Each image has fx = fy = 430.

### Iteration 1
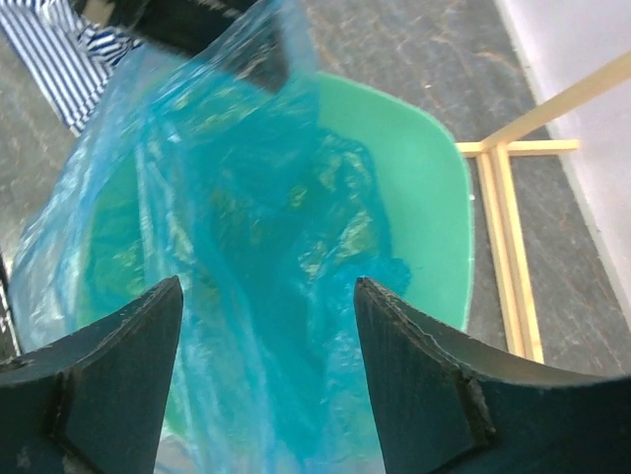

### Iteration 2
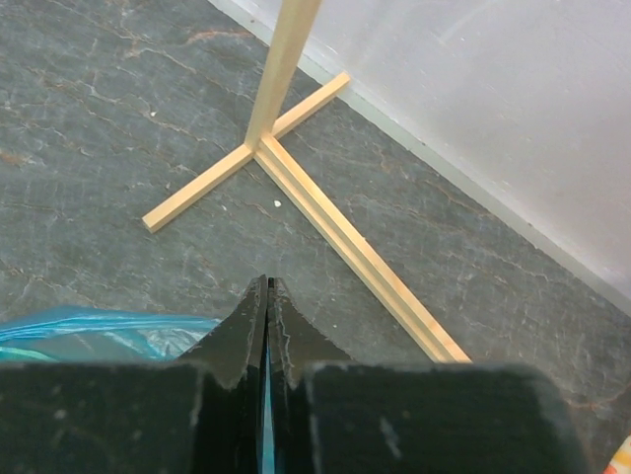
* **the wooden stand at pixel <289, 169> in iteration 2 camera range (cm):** 40.6
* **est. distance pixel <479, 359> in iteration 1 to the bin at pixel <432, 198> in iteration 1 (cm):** 22.8
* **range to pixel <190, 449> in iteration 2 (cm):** 2.9
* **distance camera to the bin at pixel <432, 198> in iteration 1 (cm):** 29.8
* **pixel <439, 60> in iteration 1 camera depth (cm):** 59.2
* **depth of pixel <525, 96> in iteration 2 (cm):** 41.2
